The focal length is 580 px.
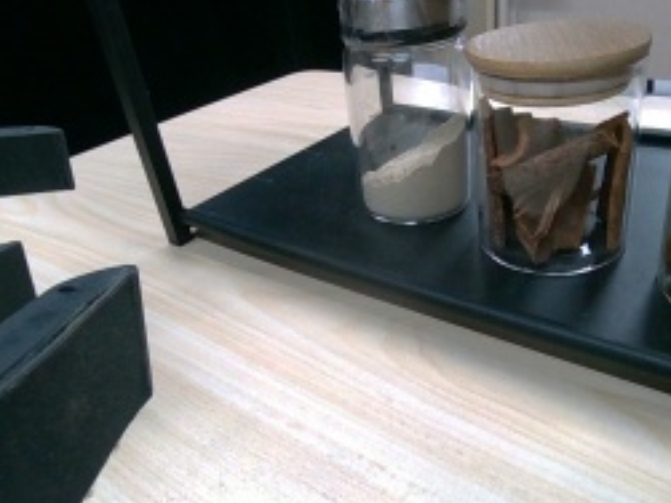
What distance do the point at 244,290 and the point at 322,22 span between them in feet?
4.570

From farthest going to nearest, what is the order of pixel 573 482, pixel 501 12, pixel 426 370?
pixel 501 12 > pixel 426 370 > pixel 573 482

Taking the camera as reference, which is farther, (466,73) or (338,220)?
(338,220)

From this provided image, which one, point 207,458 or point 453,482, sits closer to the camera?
point 453,482

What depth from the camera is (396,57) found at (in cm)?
24.5

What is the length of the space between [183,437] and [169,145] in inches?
12.91

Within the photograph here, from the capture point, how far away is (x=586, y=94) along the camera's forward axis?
7.73 inches

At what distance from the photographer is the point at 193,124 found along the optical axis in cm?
52.1

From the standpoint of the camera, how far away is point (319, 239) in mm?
288

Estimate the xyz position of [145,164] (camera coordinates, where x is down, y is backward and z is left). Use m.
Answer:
(-0.044, -0.302, 0.097)

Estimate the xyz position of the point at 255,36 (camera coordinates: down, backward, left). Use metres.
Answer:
(-0.511, -1.386, 0.189)

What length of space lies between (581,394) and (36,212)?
35.1 cm

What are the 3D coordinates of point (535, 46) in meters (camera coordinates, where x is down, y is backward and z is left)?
(-0.075, -0.208, -0.074)

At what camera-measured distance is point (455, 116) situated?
0.264 metres

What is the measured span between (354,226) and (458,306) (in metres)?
0.088

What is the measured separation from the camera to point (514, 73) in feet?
0.651

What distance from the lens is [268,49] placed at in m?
1.440

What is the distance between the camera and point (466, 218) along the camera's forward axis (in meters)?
0.286

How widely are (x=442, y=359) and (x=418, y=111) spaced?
11.0 centimetres

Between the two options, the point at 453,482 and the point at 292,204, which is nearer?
the point at 453,482

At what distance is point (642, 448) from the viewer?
0.170m

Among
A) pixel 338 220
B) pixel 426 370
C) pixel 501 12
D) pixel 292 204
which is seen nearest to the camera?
pixel 426 370

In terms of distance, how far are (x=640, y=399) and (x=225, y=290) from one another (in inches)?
7.09
